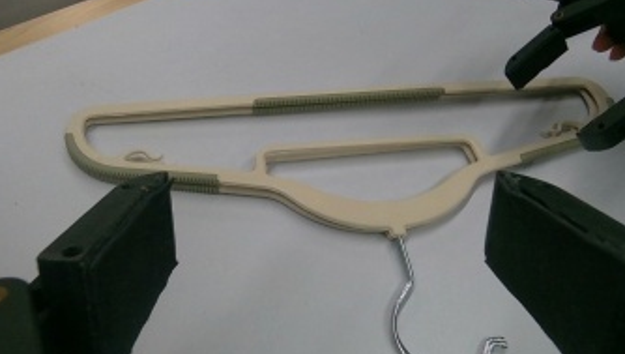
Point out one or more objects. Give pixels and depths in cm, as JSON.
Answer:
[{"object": "hook", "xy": [397, 319], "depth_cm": 20.6}]

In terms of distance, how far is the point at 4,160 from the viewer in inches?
10.39

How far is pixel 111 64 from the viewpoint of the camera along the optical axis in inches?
13.65

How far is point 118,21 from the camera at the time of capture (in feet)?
1.315

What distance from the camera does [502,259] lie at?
0.095m

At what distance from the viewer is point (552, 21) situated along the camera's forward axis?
268 mm

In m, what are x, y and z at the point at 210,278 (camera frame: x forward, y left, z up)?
(0.215, 0.055, -0.054)

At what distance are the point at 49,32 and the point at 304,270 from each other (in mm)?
398

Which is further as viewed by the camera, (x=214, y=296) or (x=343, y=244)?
(x=343, y=244)

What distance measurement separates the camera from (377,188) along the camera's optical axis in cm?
26.5

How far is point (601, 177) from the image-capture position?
28.2 cm

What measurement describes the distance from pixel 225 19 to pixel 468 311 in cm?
34.9

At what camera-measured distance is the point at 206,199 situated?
0.250 metres

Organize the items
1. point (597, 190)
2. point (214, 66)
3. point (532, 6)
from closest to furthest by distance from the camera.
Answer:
point (597, 190), point (214, 66), point (532, 6)

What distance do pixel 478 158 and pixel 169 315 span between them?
21.7 cm

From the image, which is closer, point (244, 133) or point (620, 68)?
point (244, 133)

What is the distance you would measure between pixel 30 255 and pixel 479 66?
371mm

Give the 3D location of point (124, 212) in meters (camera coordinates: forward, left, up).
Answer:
(0.077, 0.037, -0.007)
